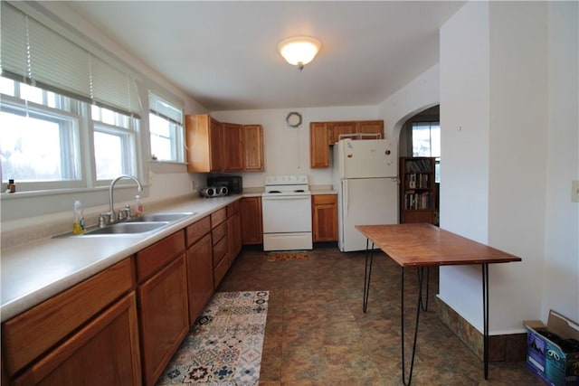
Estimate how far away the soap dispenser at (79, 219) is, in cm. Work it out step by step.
Edges: (79, 200), (79, 234)
Physical span ≈ 20.9 cm
Span in the image = 234 − 200 = 34 px
Focal length ≈ 260 px
Depth = focal length × physical span / span in the image = 260 × 20.9 / 34 = 159.8 cm
